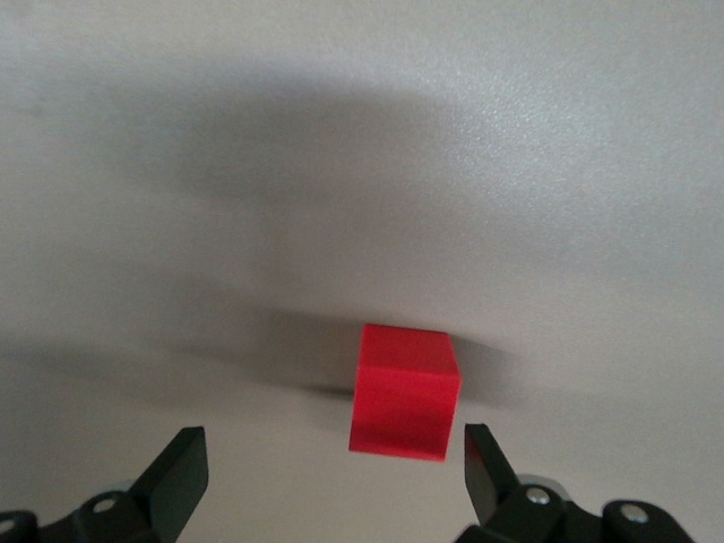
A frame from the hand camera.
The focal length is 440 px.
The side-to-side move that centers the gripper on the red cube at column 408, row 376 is 2.5 cm right.
